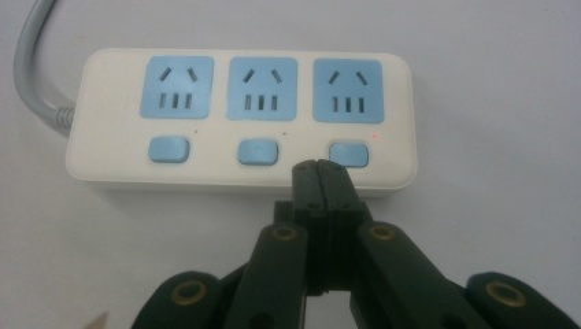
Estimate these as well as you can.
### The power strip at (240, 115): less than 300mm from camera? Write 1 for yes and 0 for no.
1

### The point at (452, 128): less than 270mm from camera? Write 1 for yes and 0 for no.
1

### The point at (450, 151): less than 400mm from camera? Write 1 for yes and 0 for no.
1

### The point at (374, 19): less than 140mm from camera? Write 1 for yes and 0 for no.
0

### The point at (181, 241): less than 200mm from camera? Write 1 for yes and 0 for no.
1

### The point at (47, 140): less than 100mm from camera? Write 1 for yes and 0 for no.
0

